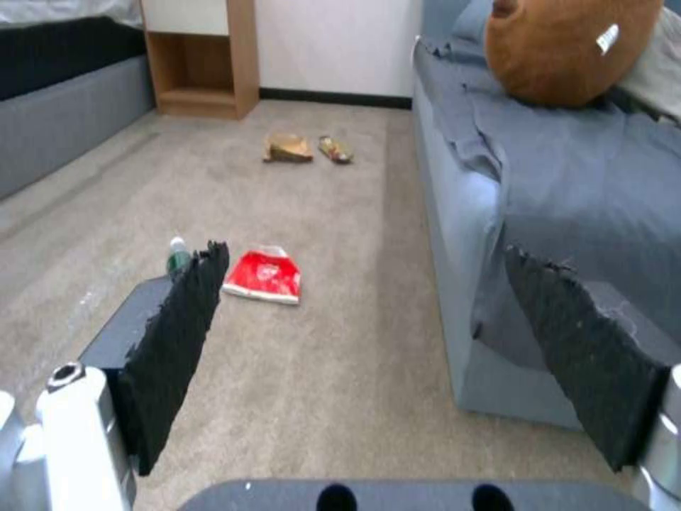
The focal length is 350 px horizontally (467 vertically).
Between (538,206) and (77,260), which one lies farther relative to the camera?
(77,260)

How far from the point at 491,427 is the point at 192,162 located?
115.5 cm

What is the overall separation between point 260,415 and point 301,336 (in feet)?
0.52

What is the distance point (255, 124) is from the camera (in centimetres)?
159.2

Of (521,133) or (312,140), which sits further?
(312,140)

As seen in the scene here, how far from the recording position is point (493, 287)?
0.41m

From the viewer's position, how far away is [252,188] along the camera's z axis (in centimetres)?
113.8

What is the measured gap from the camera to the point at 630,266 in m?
0.38

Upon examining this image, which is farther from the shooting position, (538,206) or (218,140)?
(218,140)

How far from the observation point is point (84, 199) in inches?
41.06

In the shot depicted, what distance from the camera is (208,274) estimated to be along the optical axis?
0.10m

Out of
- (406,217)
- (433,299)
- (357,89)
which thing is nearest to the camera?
(433,299)

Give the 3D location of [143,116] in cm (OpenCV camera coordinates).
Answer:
(-93.3, -49.9, 162.5)

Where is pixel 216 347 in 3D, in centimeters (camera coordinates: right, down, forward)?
(-23.8, 12.9, 65.9)

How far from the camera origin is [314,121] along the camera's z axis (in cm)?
165.6

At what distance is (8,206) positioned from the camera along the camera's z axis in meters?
0.99

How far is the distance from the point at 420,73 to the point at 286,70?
94.6cm

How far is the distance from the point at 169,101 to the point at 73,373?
1.84 metres

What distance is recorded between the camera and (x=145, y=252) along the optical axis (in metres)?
0.86

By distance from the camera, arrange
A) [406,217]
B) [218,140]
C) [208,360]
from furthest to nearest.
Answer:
[218,140], [406,217], [208,360]

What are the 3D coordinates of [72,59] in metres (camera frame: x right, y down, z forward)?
(-0.981, -0.542, 1.252)

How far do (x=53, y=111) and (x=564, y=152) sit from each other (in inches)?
57.33
